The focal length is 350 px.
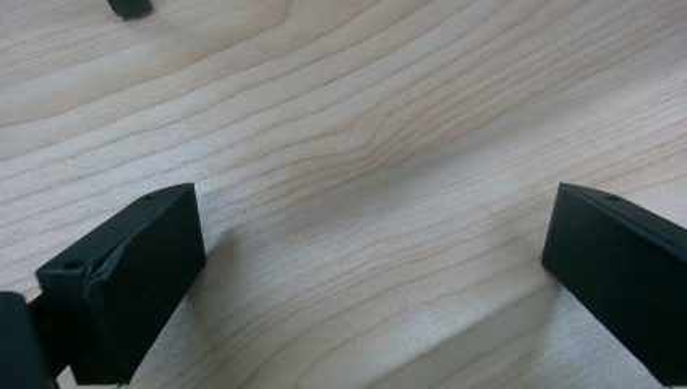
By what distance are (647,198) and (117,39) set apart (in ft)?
0.71

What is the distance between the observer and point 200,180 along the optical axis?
0.400ft

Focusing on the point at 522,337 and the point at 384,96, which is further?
the point at 384,96

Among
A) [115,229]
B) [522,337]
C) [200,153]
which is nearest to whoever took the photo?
[115,229]

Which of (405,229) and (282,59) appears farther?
(282,59)

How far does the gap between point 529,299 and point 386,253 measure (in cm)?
4.5

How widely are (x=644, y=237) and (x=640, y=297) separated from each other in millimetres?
12

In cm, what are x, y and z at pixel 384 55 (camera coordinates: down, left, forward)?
(-5.8, -1.7, 14.7)

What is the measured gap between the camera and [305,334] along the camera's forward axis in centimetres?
10.1

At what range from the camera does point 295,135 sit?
13.0cm

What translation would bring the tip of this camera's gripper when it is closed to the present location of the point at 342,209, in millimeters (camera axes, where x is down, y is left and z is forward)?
(-2, 10, 4)

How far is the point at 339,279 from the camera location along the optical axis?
10.8 cm

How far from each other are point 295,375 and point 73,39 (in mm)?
163

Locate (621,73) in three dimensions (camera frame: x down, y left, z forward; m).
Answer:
(-0.050, -0.115, 0.145)

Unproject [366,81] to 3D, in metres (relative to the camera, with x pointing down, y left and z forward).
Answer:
(-0.045, -0.009, 0.141)

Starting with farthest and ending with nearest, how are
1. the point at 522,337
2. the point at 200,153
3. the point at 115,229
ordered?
the point at 200,153 → the point at 522,337 → the point at 115,229

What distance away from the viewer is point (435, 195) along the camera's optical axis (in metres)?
0.12

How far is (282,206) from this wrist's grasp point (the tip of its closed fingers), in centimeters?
3.1

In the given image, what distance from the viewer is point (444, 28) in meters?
0.15

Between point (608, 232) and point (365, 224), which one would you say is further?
point (365, 224)

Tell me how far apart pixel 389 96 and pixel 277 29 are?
0.06 m

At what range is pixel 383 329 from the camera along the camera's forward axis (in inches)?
4.01

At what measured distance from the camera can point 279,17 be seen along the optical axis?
15.7 centimetres

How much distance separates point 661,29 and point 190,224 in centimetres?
20.9

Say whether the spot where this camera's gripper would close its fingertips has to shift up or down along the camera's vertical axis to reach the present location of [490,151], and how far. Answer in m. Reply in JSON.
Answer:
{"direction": "up", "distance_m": 0.023}

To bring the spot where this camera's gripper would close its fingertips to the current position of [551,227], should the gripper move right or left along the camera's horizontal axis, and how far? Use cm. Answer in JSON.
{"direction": "right", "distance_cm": 4.3}

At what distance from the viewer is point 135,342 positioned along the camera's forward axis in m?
0.07
